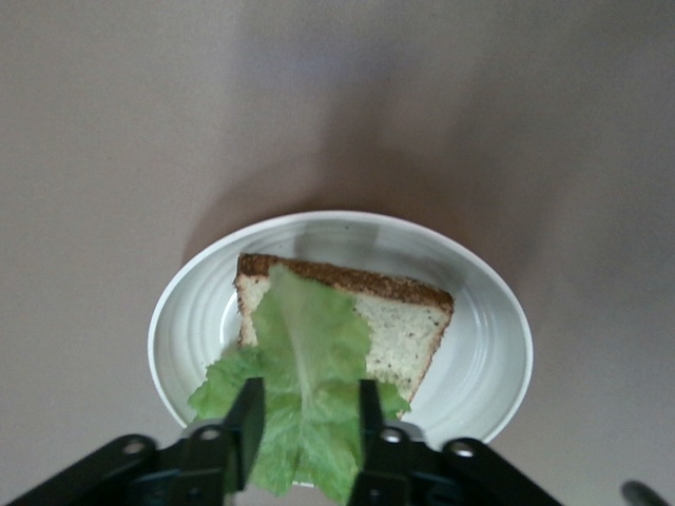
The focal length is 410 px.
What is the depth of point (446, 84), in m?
0.163
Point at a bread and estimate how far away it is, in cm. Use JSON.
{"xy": [406, 311], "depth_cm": 20.0}
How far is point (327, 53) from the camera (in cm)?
15.9
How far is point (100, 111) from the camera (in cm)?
17.3
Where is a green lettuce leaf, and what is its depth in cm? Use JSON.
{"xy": [310, 352], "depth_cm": 16.0}
